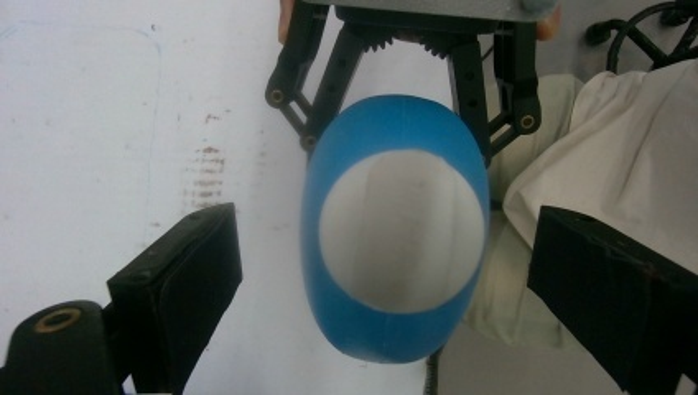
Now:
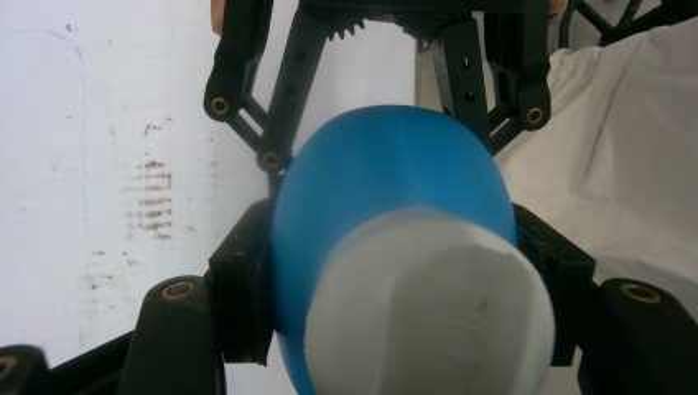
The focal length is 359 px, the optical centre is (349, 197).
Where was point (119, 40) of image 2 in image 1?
[193, 40]
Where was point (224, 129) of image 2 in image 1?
[275, 120]
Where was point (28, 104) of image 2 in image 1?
[113, 90]
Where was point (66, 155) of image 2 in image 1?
[138, 136]
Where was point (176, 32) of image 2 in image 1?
[242, 35]
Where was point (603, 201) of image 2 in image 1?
[635, 222]
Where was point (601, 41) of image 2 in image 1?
[652, 68]
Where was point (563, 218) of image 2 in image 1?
hidden
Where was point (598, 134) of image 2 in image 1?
[635, 156]
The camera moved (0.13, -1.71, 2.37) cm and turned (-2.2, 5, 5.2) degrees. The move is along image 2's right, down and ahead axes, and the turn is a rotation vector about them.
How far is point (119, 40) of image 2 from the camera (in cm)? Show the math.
In image 1: (193, 40)
Lens distortion: small
With the camera's turn undone = (193, 40) rotated by (2.2, -5, -5.2) degrees = (136, 33)
Parallax in x = 136 - 119 = 17 px
Pixels from centre = 136 - 349 = -213 px
Depth = (focal length * move right - pixels from centre * move ahead) / parallax = (359 * 0.13 - (-213) * 2.37) / 17 = (46.67 - (-504.81)) / 17 = 551.48 / 17 = 32.4 cm
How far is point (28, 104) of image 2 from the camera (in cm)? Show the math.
In image 1: (113, 90)
Lens distortion: small
With the camera's turn undone = (113, 90) rotated by (2.2, -5, -5.2) degrees = (52, 92)
Parallax in x = 52 - 28 = 24 px
Pixels from centre = 52 - 349 = -297 px
Depth = (focal length * move right - pixels from centre * move ahead) / parallax = (359 * 0.13 - (-297) * 2.37) / 24 = (46.67 - (-703.89)) / 24 = 750.56 / 24 = 31.3 cm
